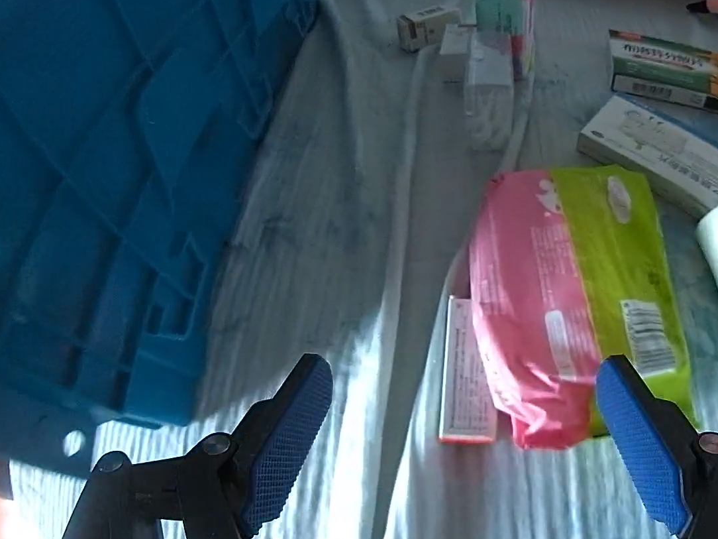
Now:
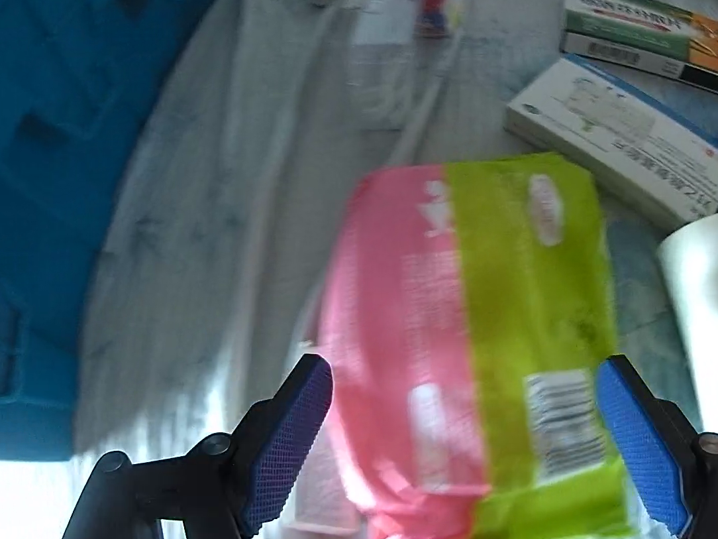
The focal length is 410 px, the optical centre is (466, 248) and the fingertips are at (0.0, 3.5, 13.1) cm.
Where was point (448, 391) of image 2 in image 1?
[569, 314]
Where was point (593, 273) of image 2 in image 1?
[654, 243]
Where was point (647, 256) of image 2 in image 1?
[688, 237]
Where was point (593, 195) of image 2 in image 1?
[649, 192]
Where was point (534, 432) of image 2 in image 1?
[631, 337]
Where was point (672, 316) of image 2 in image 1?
[711, 277]
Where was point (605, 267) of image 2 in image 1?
[661, 242]
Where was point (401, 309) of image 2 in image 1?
[532, 262]
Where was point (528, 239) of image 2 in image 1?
[610, 218]
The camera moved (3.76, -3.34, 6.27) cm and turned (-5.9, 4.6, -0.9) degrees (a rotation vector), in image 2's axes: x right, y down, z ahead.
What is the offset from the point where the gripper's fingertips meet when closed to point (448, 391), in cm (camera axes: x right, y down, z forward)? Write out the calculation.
Match in image 1: (569, 314)
Lens distortion: small
With the camera's turn undone = (569, 314) rotated by (5.9, -4.6, 0.9) degrees = (533, 272)
Shift in y = 272 - 391 = -119 px
Pixels from centre = 272 - 248 = 24 px
Depth = (focal length * move down - pixels from centre * move ahead) / shift = (410 * (-3.34) - 24 * 6.27) / (-119) = (-1369.4 - 150.48) / (-119) = -1519.88 / (-119) = 12.8 cm
Right of the camera: about -0.6 cm
Down from the camera: about 4.7 cm
Offset = (right, down, depth) - fingertips = (-0.6, 4.7, 12.8) - (0.0, 3.5, 13.1) = (-0.6, 1.2, -0.3) cm
Would closing now pinch that exact spot? maybe
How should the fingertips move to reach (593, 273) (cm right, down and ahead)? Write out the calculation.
Match in image 1: (654, 243)
Lens distortion: noticeable, but triangulation still works here
With the camera's turn undone = (654, 243) rotated by (5.9, -4.6, 0.9) degrees = (617, 204)
Shift in y = 204 - 273 = -69 px
Pixels from centre = 204 - 248 = -44 px
Depth = (focal length * move down - pixels from centre * move ahead) / shift = (410 * (-3.34) - (-44) * 6.27) / (-69) = (-1369.4 - (-275.88)) / (-69) = -1093.52 / (-69) = 15.8 cm
Right of the camera: about 5.1 cm
Down from the camera: about 1.0 cm
Offset = (right, down, depth) - fingertips = (5.1, 1.0, 15.8) - (0.0, 3.5, 13.1) = (5.1, -2.5, 2.7) cm
Would closing now pinch that exact spot? no
